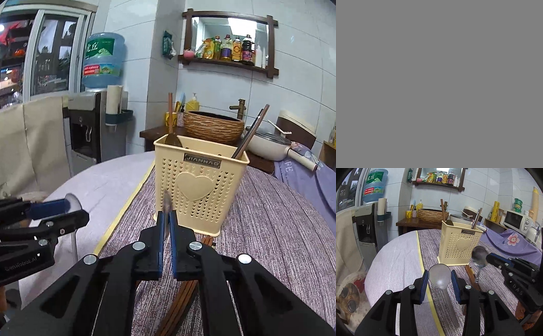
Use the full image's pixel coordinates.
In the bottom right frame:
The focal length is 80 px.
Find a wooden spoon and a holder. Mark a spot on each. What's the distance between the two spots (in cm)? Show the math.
Wooden spoon: pixel (443, 210), depth ~ 25.3 cm
Holder: pixel (459, 243), depth ~ 25.2 cm
Difference in the image plane ~ 12.5 cm
Depth difference = 25.3 - 25.2 = 0.1 cm
Distance = sqrt(difference in the image plane**2 + depth difference**2) = sqrt(12.5**2 + 0.1**2) = 12.5 cm
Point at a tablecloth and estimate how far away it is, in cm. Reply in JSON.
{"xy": [432, 245], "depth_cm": 41.5}
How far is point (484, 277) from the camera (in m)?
0.270
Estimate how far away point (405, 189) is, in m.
0.716
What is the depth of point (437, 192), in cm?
95.1
